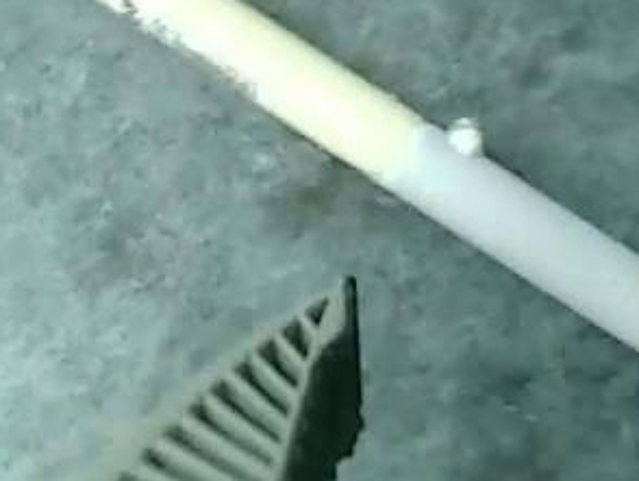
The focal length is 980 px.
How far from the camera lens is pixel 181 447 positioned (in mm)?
104

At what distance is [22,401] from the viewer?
0.16m

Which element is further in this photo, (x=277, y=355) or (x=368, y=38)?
(x=368, y=38)

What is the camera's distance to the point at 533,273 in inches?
5.63

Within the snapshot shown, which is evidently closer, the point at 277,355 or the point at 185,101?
the point at 277,355

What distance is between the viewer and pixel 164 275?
0.16 metres

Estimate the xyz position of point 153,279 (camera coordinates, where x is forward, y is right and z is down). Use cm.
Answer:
(16.1, -2.6, 0.6)

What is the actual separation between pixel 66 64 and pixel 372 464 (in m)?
0.08

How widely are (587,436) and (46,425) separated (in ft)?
0.27

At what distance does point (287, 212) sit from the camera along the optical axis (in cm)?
15.8

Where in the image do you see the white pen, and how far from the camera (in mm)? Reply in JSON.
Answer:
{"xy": [311, 90], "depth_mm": 153}

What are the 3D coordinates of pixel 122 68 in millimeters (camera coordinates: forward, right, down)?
(169, -32, -29)

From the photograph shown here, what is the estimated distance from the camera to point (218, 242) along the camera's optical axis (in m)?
0.16

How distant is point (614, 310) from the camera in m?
0.14

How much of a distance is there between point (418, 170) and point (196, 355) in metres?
0.04

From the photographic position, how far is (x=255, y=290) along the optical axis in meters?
0.16

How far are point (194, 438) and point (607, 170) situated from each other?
0.259 ft
